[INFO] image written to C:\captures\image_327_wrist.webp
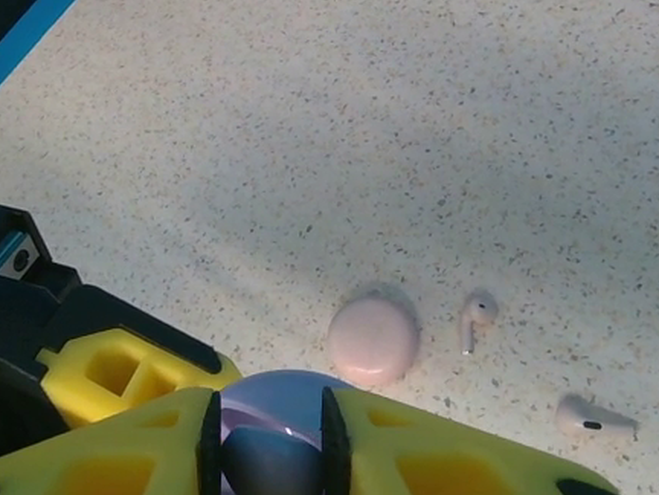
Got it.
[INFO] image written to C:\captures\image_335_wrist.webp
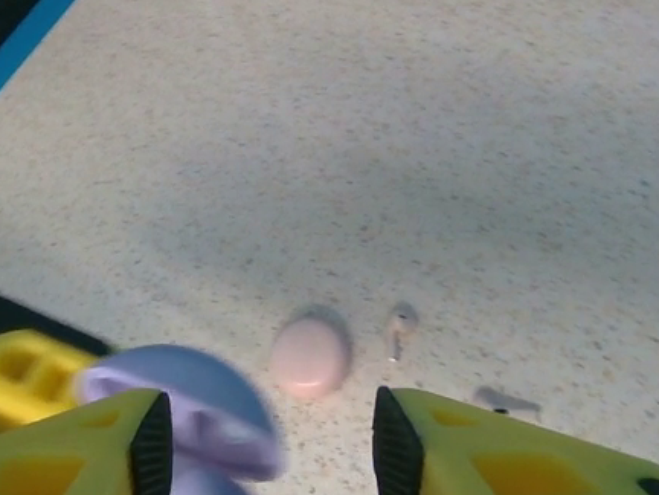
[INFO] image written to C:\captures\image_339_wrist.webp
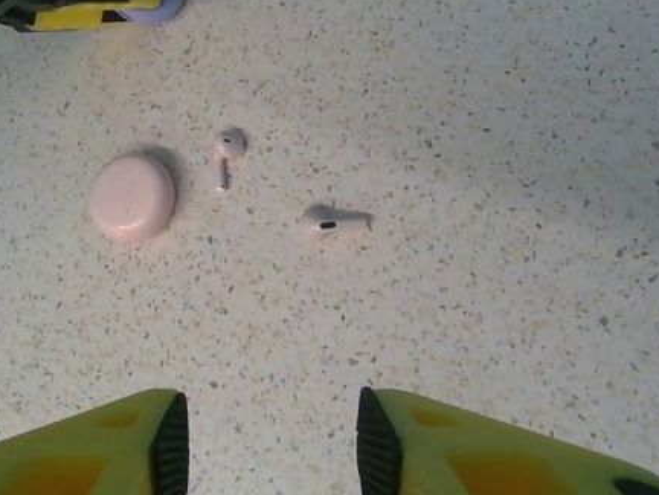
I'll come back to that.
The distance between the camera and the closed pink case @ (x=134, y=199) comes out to 31.9 cm.
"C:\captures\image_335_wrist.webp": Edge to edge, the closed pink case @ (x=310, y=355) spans 4.7 cm.
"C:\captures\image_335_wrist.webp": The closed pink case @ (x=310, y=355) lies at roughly 35.8 cm from the camera.
